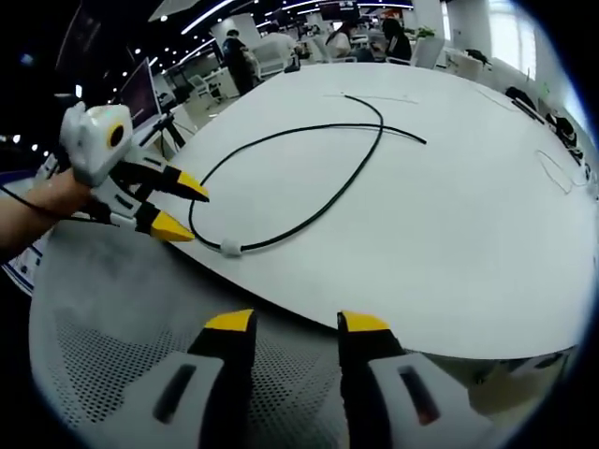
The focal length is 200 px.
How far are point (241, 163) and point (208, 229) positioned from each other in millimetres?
168

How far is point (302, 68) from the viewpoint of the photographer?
0.866 m

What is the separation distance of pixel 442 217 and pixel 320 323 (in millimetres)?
204

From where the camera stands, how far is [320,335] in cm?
18.2

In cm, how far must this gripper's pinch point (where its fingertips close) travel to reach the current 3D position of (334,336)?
8.0

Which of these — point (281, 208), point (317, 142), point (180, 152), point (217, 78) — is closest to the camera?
point (281, 208)

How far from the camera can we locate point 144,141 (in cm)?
42.9

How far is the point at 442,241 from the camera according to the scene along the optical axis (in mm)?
196

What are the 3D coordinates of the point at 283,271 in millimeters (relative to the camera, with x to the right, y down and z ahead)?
(-20, 54, 233)

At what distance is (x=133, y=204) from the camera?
0.148m

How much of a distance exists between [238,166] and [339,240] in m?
0.275

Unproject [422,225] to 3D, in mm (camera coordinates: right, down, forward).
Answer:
(155, -1, 215)

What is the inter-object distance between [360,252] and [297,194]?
134mm

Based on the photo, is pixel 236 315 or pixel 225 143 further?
pixel 225 143

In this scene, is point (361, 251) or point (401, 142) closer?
point (361, 251)

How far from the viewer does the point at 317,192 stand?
0.290 meters

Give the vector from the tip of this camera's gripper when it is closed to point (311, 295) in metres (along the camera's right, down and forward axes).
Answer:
(0.009, 0.013, 0.083)

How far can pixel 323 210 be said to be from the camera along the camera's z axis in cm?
26.5

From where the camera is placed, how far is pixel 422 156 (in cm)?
27.8

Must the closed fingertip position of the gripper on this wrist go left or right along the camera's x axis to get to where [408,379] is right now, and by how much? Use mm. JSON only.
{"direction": "right", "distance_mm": 34}

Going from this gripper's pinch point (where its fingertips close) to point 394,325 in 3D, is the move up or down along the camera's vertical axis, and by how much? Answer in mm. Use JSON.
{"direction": "down", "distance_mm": 38}

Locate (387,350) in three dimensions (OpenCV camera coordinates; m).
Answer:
(0.037, 0.052, 0.065)

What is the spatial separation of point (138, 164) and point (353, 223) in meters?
0.272

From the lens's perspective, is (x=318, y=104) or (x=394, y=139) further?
(x=318, y=104)

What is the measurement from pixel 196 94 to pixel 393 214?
5.255m

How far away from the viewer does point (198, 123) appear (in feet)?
10.578

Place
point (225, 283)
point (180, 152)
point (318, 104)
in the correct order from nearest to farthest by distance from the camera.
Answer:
1. point (225, 283)
2. point (318, 104)
3. point (180, 152)
